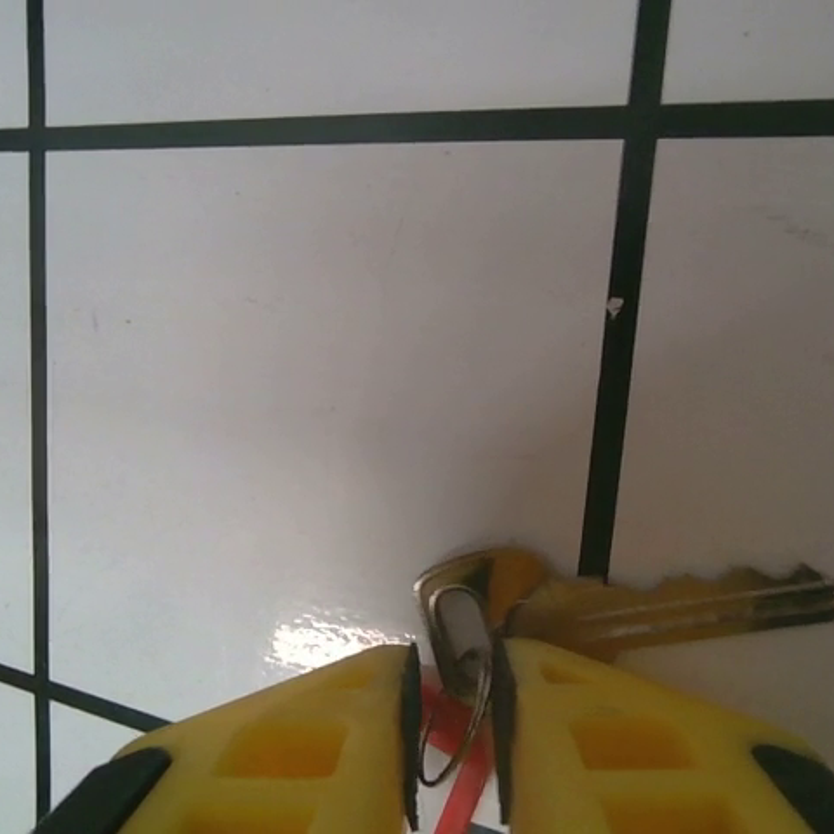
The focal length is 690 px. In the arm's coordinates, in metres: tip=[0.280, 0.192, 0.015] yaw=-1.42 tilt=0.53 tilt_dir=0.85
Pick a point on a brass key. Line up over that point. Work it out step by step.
Brass key: pixel (669, 598)
Spot straight below the gripper: (470, 663)
Error right in the picture ≈ 0.027 m
Error up in the picture ≈ 0.011 m
Picture right, in the arm's axes = (cos(yaw), sin(yaw)) = (cos(-1.42), sin(-1.42)) = (0.150, -0.989)
Picture up, in the arm's axes = (-sin(yaw), cos(yaw)) = (0.989, 0.150)
Move = error right × picture right + error up × picture up = 0.027 × (0.150, -0.989) + 0.011 × (0.989, 0.150) = (0.015, -0.025) m
Goal = tip + move = (0.280, 0.192) + (0.015, -0.025) = (0.295, 0.167) m
Distance to move = √(0.015² + (-0.025)²) = 0.029 m
Lined up before moving (within 0.02 m)? 0.029 ≥ 0.02, so no
